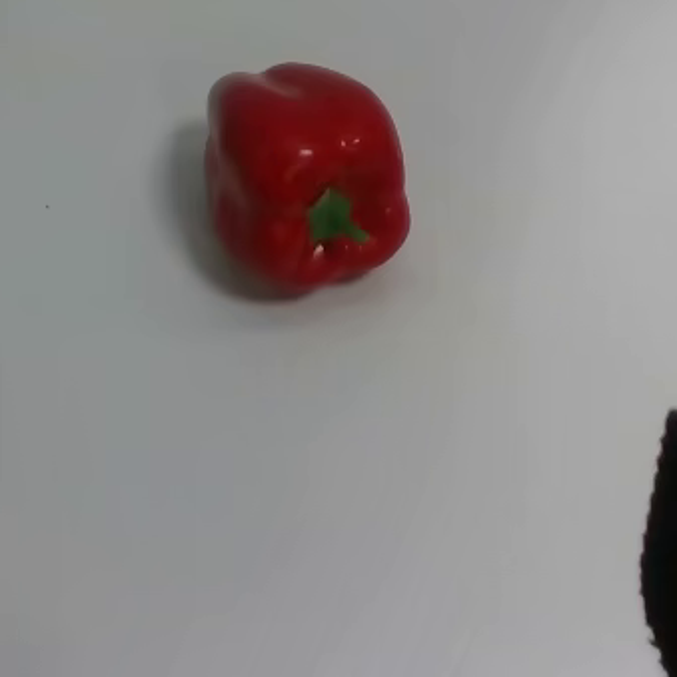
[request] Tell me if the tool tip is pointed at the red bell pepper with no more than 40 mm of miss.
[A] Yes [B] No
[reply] B
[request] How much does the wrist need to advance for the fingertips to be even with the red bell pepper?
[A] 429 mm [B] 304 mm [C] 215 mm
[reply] B
